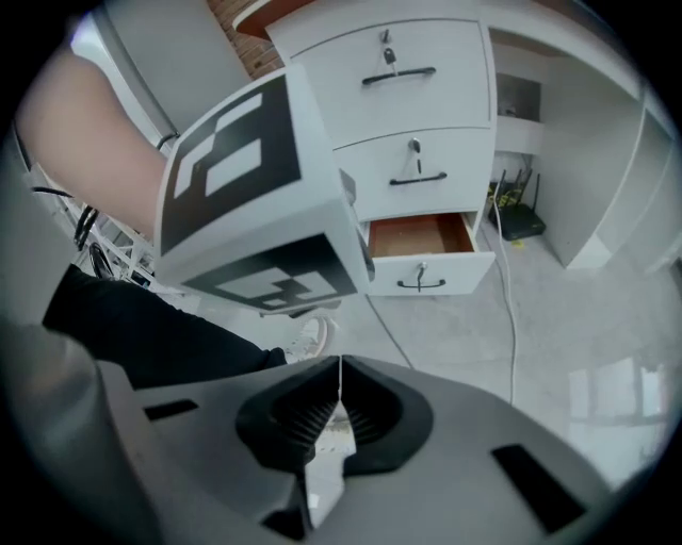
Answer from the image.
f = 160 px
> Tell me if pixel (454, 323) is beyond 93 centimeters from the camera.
no
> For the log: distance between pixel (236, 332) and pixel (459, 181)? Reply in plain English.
I'd say 103.5 centimeters.
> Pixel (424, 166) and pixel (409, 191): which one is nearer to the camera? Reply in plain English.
The nearer one is pixel (424, 166).
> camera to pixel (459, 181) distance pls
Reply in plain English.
Roughly 26.0 centimeters from the viewpoint.
